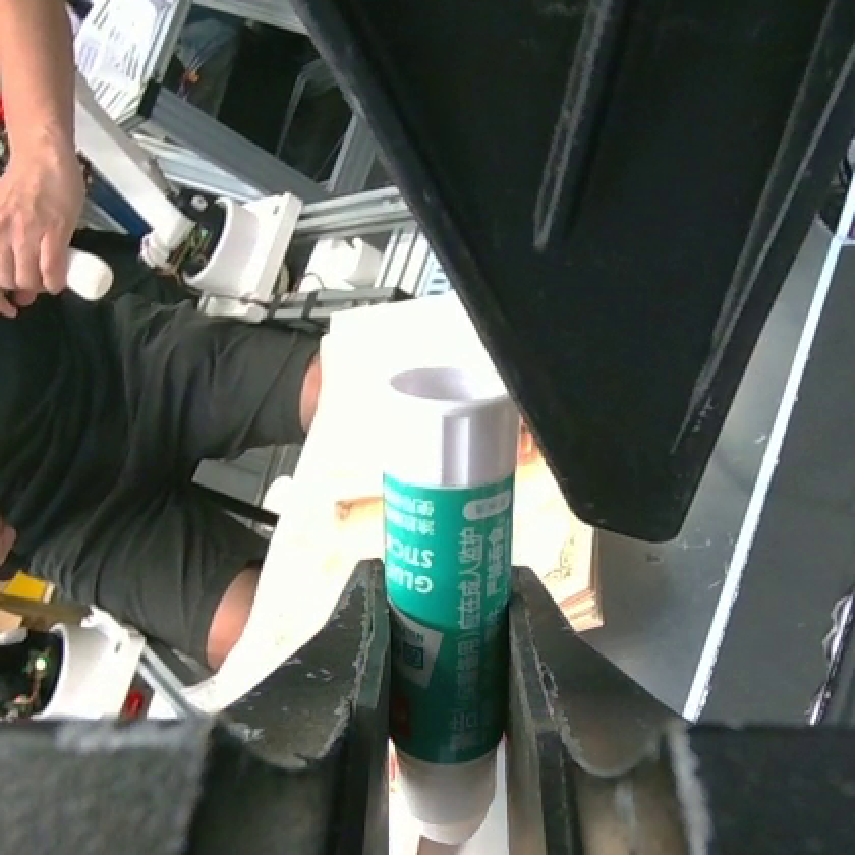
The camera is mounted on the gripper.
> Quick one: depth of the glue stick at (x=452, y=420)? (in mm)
102 millimeters, roughly.
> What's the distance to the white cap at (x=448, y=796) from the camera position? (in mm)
The camera is 125 millimeters from the white cap at (x=448, y=796).
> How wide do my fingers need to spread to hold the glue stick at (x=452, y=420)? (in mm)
Maybe 17 millimeters.
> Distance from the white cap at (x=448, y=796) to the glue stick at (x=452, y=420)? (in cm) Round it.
Estimated: 6 centimeters.
